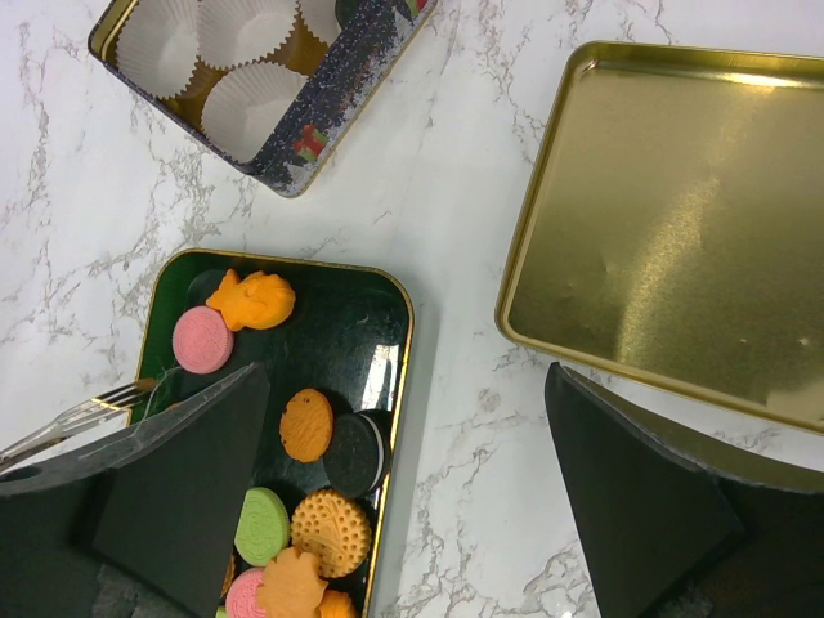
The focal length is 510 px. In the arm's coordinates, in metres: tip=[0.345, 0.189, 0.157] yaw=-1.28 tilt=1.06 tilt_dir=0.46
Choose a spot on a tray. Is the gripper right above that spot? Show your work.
Tray: at (664, 263)
Spot straight below the gripper: (480, 386)
Error right in the image ≈ 0.100 m
Error up in the image ≈ 0.062 m
Image right, in the arm's axes = (cos(yaw), sin(yaw)) = (cos(-1.28), sin(-1.28)) = (0.287, -0.958)
Image up, in the arm's axes = (-sin(yaw), cos(yaw)) = (0.958, 0.287)
Move = error right · image right + error up · image up = 0.100 · (0.287, -0.958) + 0.062 · (0.958, 0.287) = (0.088, -0.078) m
New position = tip + move = (0.345, 0.189) + (0.088, -0.078) = (0.433, 0.111) m
Length of the move = √(0.088² + (-0.078)²) = 0.118 m
Lined up (within 0.02 m)? 0.118 ≥ 0.02, so no
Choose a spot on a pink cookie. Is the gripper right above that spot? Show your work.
Pink cookie: at (201, 340)
Spot straight below the gripper: (480, 386)
Error right in the image ≈ -0.179 m
Error up in the image ≈ 0.032 m
Image right, in the arm's axes = (cos(yaw), sin(yaw)) = (cos(-1.28), sin(-1.28)) = (0.287, -0.958)
Image up, in the arm's axes = (-sin(yaw), cos(yaw)) = (0.958, 0.287)
Move = error right · image right + error up · image up = -0.179 · (0.287, -0.958) + 0.032 · (0.958, 0.287) = (-0.021, 0.181) m
New position = tip + move = (0.345, 0.189) + (-0.021, 0.181) = (0.324, 0.370) m
Length of the move = √((-0.021)² + 0.181²) = 0.182 m
Lined up (within 0.02 m)? 0.182 ≥ 0.02, so no
